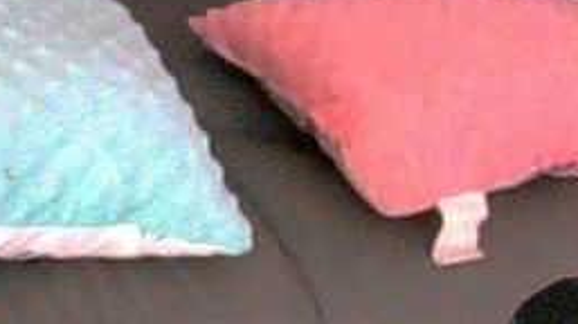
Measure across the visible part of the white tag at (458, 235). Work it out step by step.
True size ≈ 4.8 cm
Edge pixels: (456, 264), (463, 194)
Size in the image = √((463 − 456)² + (264 − 194)²) = 70 px
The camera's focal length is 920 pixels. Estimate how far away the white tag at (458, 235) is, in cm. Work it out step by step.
Depth = focal length × true size ÷ size in the image = 920 × 4.8 ÷ 70 = 63.1 cm
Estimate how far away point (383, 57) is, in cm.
65.5
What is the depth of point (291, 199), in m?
0.63
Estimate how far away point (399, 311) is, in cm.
60.2
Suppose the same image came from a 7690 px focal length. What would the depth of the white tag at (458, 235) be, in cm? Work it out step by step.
Depth = focal length × true size ÷ size in the image = 7690 × 4.8 ÷ 70 = 527.3 cm
